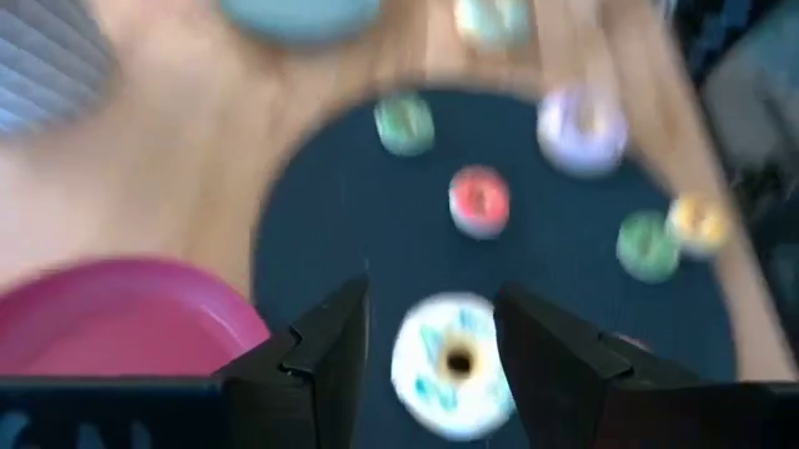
Which way should the green-frosted donut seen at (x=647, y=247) slide to reach the farther side edge of the photo, left or right?
Left
Is the right half of the image free of the green-frosted donut?
No
